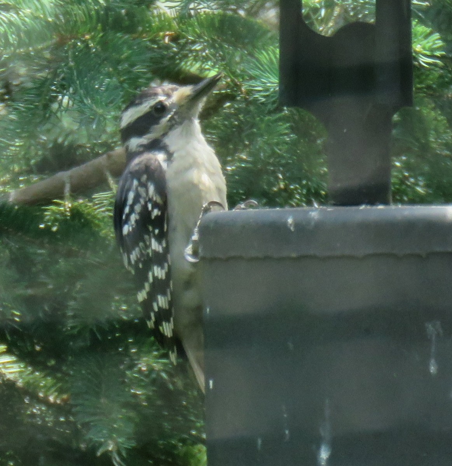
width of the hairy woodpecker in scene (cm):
6.3
